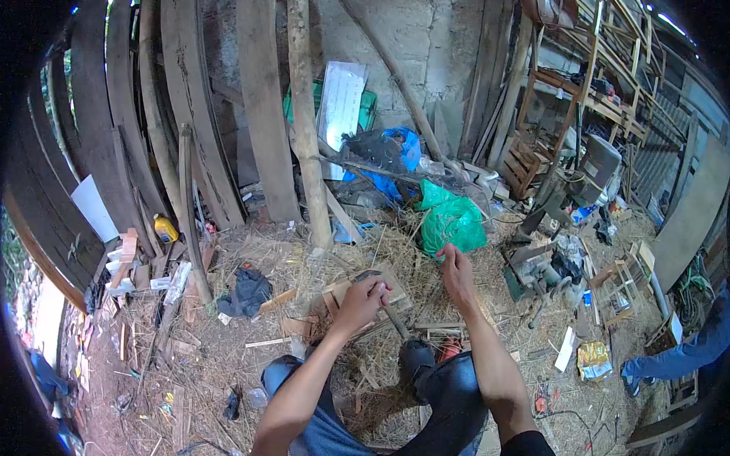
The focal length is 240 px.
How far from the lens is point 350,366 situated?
78.1 cm

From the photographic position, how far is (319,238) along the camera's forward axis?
1.029 meters

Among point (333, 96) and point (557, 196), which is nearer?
point (557, 196)

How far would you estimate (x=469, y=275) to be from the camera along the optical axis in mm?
432

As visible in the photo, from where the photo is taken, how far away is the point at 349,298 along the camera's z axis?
0.393 m

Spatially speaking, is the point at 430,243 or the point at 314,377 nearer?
the point at 314,377

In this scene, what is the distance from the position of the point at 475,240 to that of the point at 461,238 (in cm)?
7.4

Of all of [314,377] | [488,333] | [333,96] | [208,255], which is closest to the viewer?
[314,377]

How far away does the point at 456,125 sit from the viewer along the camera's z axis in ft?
4.865

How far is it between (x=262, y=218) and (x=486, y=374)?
1.255 metres

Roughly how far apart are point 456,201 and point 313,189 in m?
0.619

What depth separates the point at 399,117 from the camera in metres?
1.437

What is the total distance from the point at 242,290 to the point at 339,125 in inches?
37.27

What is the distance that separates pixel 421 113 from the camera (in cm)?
132.3

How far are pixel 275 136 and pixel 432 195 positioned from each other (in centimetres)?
74.1

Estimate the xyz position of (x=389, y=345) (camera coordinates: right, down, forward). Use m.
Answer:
(0.087, 0.428, 0.810)

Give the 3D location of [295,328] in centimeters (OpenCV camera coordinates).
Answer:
(-26.8, 38.4, 85.0)

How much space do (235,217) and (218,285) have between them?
40.4cm

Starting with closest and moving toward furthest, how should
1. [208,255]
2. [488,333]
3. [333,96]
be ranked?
[488,333] < [208,255] < [333,96]

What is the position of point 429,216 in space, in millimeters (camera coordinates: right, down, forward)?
(277, -50, 1018)

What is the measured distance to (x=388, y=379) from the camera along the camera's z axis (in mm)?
735

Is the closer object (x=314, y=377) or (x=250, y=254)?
(x=314, y=377)

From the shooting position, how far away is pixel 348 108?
119.2 cm
